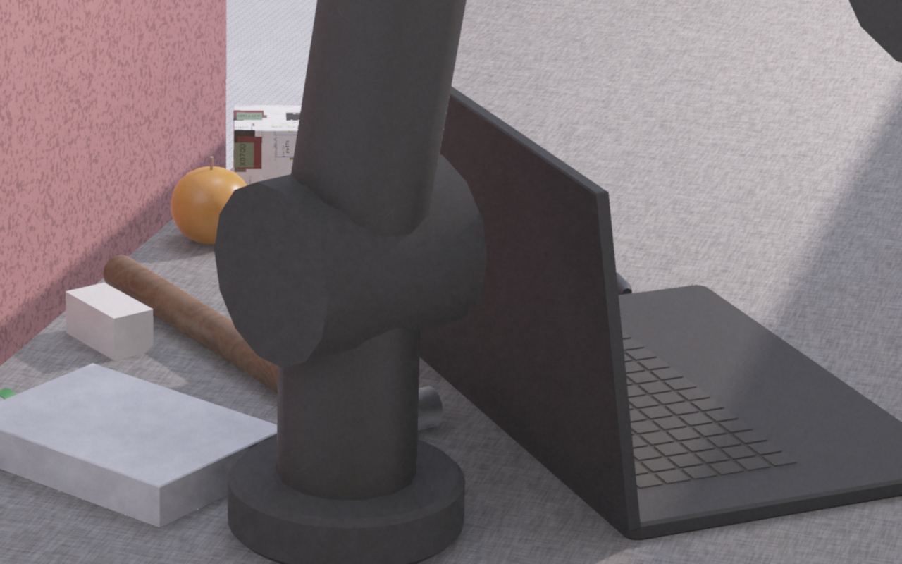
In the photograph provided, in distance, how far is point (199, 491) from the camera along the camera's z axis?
189.5 centimetres

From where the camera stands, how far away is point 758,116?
2.688 metres

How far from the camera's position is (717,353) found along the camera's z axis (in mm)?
2132

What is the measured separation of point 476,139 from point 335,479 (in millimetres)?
243

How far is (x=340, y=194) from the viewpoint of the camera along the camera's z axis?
1.761m

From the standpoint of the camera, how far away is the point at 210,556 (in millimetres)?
1838

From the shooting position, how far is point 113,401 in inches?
78.07

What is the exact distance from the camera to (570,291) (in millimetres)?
1854

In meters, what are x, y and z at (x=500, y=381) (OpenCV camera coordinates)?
(0.032, 0.064, 2.004)

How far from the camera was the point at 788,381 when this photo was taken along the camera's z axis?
2.089 m

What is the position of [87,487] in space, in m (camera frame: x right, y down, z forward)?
(-0.221, 0.125, 1.901)

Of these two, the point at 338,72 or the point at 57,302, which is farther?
the point at 57,302

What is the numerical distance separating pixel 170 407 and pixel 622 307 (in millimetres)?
384

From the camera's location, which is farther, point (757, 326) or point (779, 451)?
point (757, 326)

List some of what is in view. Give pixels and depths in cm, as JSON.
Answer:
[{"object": "box", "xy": [125, 443], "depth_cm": 192.1}, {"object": "block", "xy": [109, 321], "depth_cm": 211.6}]

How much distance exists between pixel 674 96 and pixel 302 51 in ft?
8.442

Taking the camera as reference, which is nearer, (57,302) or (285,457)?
(285,457)

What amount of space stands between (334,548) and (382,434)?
0.072 m
